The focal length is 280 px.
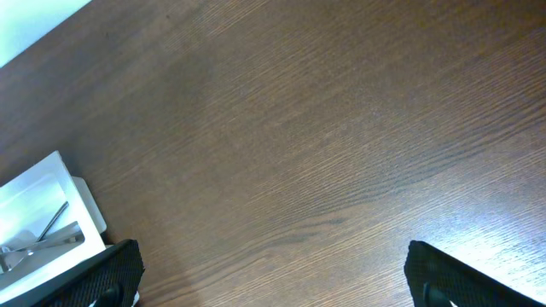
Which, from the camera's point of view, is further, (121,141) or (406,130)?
(121,141)

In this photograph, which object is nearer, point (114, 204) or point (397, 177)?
point (397, 177)

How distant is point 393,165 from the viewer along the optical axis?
0.309 m

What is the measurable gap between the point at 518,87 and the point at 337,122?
7.44 inches

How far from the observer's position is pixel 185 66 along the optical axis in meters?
0.357

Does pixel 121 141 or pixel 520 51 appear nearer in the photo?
pixel 520 51

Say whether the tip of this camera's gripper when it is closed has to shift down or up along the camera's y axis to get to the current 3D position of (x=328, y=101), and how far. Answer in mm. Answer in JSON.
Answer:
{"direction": "up", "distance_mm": 95}

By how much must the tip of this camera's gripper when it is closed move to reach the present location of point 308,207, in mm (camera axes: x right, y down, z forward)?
(45, 30, 231)

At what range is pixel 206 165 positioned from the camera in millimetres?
349

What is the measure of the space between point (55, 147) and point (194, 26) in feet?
0.863

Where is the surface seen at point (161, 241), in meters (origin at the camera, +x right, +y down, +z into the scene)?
(-0.142, 0.116, 0.358)

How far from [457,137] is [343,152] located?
0.122 metres

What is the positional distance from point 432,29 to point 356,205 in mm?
214

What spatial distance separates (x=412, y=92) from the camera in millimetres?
307

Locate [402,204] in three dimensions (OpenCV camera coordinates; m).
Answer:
(0.147, 0.058, 0.307)

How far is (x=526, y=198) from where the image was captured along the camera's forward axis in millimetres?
285

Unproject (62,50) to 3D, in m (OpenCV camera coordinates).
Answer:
(-0.296, -0.145, 0.391)

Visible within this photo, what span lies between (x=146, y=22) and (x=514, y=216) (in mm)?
492

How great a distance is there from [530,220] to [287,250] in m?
0.256

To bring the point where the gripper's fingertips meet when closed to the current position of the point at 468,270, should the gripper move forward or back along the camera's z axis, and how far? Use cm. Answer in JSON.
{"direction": "back", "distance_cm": 2.5}

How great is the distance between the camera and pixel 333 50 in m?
0.324

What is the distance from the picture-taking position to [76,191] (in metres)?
0.323

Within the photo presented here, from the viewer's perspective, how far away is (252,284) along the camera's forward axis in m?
0.336

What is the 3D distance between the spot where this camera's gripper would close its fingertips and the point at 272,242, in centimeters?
24.9

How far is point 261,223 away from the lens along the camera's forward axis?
1.101 feet
